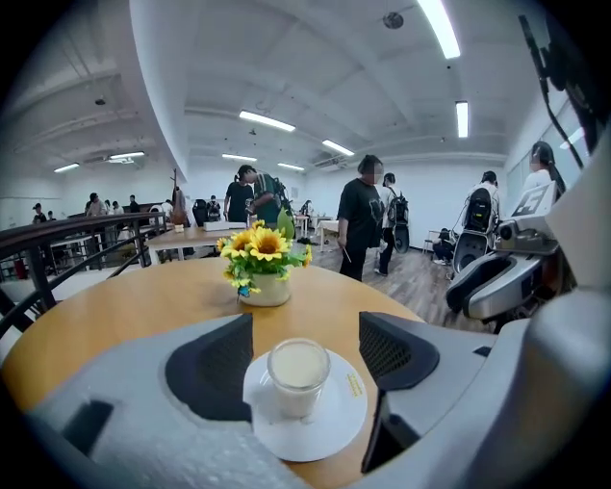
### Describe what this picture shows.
A gripper reaches over a round wooden table towards a small glass jar of something creamy on a white plate, with a pot of yellow flowers behind it and people standing around a large white room.

### is point (290, 171) further away than 4 m from cam
yep

### is point (418, 261) further away than 4 m from cam
nope

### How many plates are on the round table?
There is one plate on the round table.

### What's the depth to the small cream pot at (267, 290), in meters?
0.30

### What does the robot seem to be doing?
It seems to be about to grasp the small jar, or to have just let go of it.

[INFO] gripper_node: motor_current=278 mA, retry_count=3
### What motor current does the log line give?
278 mA

